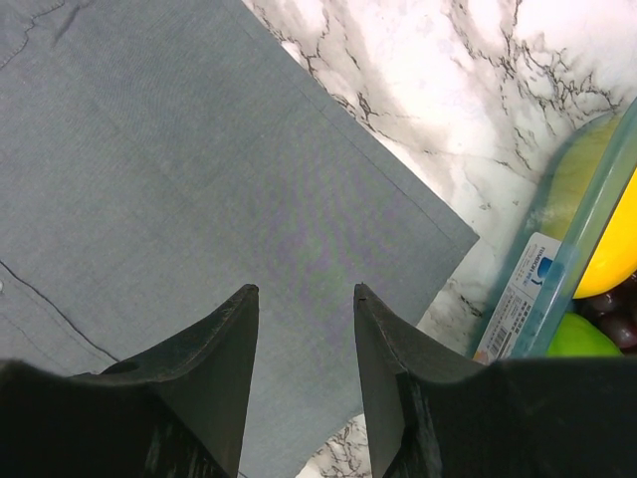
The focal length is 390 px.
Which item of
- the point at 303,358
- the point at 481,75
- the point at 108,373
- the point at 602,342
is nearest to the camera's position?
the point at 108,373

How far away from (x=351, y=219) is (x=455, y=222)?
6.9cm

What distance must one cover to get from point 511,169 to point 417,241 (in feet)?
0.252

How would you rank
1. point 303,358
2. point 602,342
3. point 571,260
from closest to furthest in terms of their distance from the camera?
point 571,260, point 602,342, point 303,358

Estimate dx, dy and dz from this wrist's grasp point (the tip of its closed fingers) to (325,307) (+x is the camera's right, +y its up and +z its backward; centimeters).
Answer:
(0.9, -2.4, -11.2)

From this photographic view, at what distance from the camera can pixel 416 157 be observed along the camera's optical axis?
24.6 centimetres

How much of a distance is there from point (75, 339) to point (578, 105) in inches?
14.05

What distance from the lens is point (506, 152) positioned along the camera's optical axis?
25.1cm

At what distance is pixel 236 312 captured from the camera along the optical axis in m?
0.111

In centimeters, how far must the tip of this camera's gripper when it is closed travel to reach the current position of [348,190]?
11.1

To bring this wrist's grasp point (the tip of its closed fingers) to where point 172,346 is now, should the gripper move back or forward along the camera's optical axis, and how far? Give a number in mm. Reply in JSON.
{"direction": "back", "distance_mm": 61}

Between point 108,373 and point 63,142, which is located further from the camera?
point 63,142

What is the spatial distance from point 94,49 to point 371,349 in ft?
0.722

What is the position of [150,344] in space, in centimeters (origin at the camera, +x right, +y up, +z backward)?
(-11.2, -6.7, -25.4)

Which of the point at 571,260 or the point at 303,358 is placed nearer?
the point at 571,260

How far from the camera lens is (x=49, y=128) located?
0.218 m

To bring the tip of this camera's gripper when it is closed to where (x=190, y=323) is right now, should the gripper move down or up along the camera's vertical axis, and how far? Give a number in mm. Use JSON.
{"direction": "down", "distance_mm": 34}

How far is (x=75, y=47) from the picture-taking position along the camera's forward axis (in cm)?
20.9

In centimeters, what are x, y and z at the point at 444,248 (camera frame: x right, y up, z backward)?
(8.2, -0.5, -26.0)

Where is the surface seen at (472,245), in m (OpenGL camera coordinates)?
(0.102, -0.003, -0.262)

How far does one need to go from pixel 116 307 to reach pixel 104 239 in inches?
1.74

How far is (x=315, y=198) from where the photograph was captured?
9.62 inches

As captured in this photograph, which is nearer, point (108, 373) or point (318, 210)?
point (108, 373)

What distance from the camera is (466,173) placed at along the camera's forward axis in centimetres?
25.1

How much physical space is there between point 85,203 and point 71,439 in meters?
0.222

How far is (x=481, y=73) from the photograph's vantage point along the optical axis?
0.781 feet

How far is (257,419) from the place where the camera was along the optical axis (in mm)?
272
